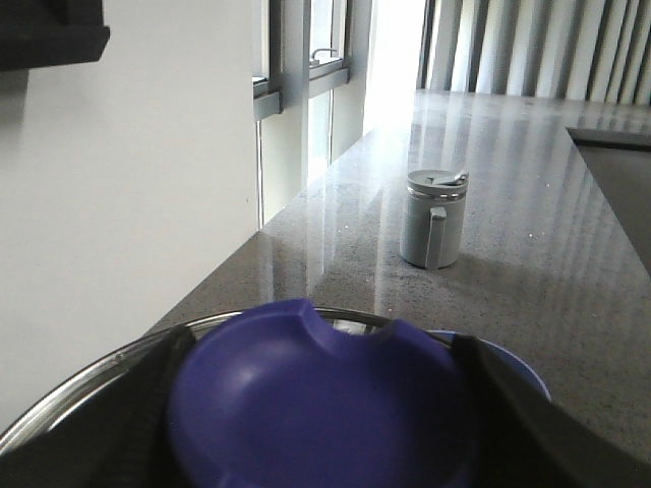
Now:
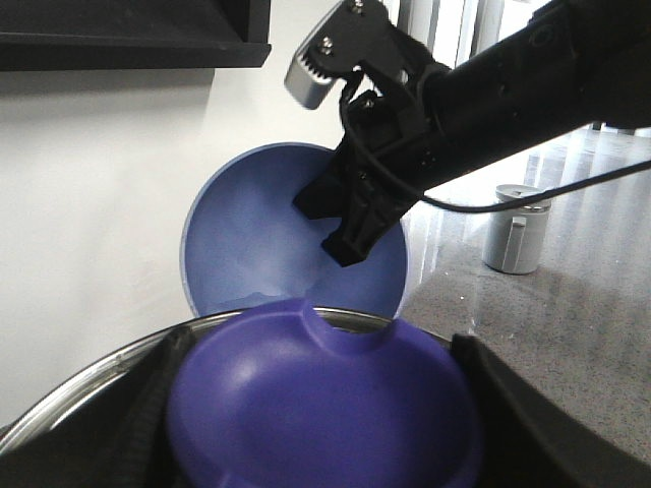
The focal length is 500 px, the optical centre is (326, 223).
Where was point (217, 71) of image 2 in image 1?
[32, 73]
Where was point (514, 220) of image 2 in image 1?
[432, 212]
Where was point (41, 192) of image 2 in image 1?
out of view
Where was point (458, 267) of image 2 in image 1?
[377, 270]
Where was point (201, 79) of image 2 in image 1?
[6, 87]
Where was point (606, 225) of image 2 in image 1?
[508, 194]
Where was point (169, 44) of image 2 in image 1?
out of view
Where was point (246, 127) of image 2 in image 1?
[92, 143]
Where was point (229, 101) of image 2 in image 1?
[58, 111]
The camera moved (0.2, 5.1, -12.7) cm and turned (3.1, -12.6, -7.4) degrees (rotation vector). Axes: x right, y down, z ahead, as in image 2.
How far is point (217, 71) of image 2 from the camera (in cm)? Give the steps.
In image 1: (32, 73)
Lens distortion: small
Without the rotation = (32, 73) rotated by (-3.1, 12.6, 7.4) degrees = (185, 88)
Shift in x = 185 - 217 = -32 px
Pixels from centre = 185 - 326 = -141 px
Depth = (focal length * move right - pixels from centre * move ahead) / shift = (500 * 0.2 - (-141) * (-12.7)) / (-32) = (100 - 1790.7) / (-32) = -1690.7 / (-32) = 52.8 cm
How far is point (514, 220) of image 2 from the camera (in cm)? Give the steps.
In image 1: (432, 212)
Lens distortion: small
Without the rotation = (432, 212) rotated by (-3.1, 12.6, 7.4) degrees = (553, 262)
Shift in y = 262 - 220 = 42 px
Pixels from centre = 262 - 223 = 39 px
Depth = (focal length * move down - pixels from centre * move ahead) / shift = (500 * 5.1 - 39 * (-12.7)) / 42 = (2550 - (-495.3)) / 42 = 3045.3 / 42 = 72.5 cm
